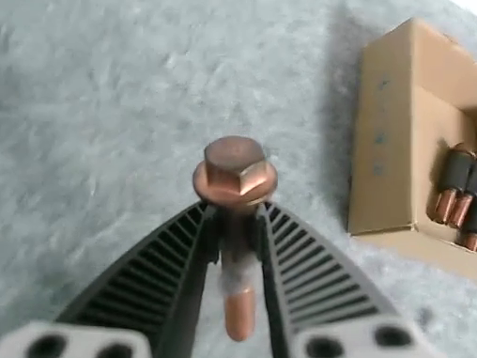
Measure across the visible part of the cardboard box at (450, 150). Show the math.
Real size ~ 16.5 cm
Opposite edges: (443, 268), (458, 45)
Size in the image = sqrt((458 - 443)**2 + (268 - 45)**2) = 224 px
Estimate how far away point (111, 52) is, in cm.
22.6
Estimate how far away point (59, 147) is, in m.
0.199
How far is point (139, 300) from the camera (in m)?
0.089
